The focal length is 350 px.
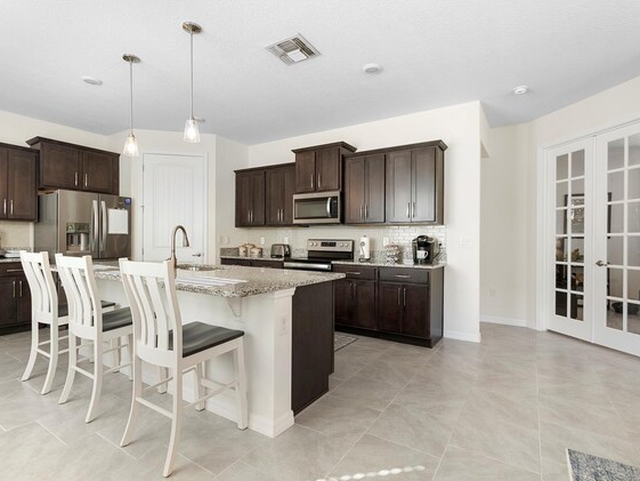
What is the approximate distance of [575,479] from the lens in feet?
5.47

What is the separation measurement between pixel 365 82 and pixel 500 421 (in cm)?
303

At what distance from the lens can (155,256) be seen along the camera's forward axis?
5094 mm

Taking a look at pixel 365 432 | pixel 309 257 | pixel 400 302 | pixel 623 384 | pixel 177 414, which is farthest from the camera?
pixel 309 257

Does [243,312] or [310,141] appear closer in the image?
[243,312]

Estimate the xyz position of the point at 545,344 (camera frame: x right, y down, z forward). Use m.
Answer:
(2.45, 1.13, 3.78)

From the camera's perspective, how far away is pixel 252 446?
6.26ft

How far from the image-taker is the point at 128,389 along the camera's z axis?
103 inches

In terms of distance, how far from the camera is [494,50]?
2.82 m

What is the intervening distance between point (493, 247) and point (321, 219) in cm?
239

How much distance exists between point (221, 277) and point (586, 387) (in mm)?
2861

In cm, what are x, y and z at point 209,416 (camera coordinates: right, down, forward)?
(-70, 111, 222)

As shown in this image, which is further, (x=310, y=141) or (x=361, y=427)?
(x=310, y=141)

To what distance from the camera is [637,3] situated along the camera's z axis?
89.2 inches

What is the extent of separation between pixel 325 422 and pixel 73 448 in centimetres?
138

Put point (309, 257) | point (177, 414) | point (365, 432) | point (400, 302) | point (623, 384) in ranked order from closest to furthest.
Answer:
point (177, 414) < point (365, 432) < point (623, 384) < point (400, 302) < point (309, 257)

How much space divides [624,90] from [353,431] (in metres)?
4.00

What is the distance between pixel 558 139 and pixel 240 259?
440cm

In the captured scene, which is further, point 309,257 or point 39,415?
point 309,257

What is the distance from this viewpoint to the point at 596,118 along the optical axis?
12.1 ft

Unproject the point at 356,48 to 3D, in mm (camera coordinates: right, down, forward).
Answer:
(295, -1546, 2823)

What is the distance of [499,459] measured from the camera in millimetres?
1802

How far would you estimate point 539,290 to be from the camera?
172 inches
